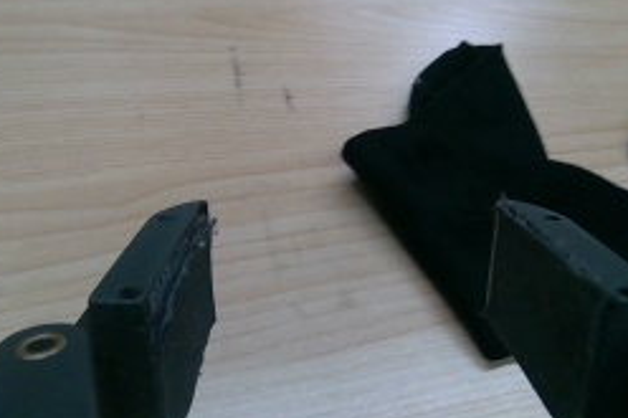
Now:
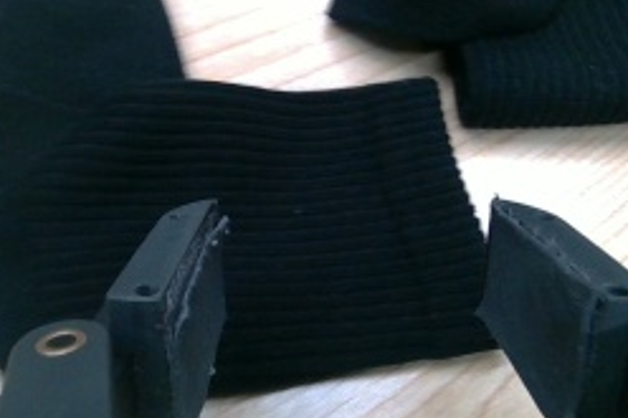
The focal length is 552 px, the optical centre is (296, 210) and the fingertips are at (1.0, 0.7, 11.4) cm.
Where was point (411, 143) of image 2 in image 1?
out of view
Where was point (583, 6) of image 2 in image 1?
out of view
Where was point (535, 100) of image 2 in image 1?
out of view
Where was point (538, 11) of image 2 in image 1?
out of view
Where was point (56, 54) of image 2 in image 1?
[467, 128]
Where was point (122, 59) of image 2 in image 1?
[512, 142]
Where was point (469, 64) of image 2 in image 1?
out of view
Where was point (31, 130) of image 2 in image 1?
[459, 170]
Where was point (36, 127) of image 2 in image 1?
[462, 169]
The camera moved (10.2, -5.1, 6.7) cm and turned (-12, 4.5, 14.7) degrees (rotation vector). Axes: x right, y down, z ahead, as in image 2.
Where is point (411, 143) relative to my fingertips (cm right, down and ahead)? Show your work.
In image 1: out of view, so can't triangulate
Depth ≈ 14.3 cm
Right of the camera = (x - centre x) × depth / focal length = (411 - 296) × 14.3 / 552 = 3.0 cm
Down from the camera = (y - centre y) × depth / focal length = (143 - 210) × 14.3 / 552 = -1.7 cm
Offset = (right, down, depth) - fingertips = (3.0, -1.7, 14.3) - (1.0, 0.7, 11.4) = (2.0, -2.4, 2.9) cm
Between the fingers? no
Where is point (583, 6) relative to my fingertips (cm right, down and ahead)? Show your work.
In image 1: out of view, so can't triangulate
Depth ≈ 15.4 cm
Right of the camera = (x - centre x) × depth / focal length = (583 - 296) × 15.4 / 552 = 8.0 cm
Down from the camera = (y - centre y) × depth / focal length = (6 - 210) × 15.4 / 552 = -5.7 cm
Offset = (right, down, depth) - fingertips = (8.0, -5.7, 15.4) - (1.0, 0.7, 11.4) = (7.0, -6.4, 4.0) cm
Between the fingers? no
